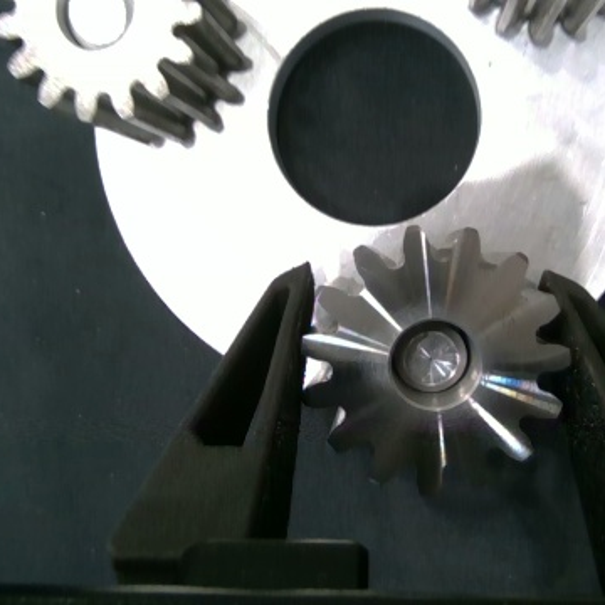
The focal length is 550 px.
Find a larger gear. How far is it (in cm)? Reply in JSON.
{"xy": [434, 352], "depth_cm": 10.1}
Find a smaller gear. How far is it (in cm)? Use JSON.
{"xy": [128, 61], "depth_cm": 10.6}
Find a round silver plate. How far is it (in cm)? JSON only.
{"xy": [553, 194], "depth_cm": 13.3}
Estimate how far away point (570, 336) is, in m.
0.102
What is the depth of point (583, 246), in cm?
13.3
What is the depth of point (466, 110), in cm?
13.8
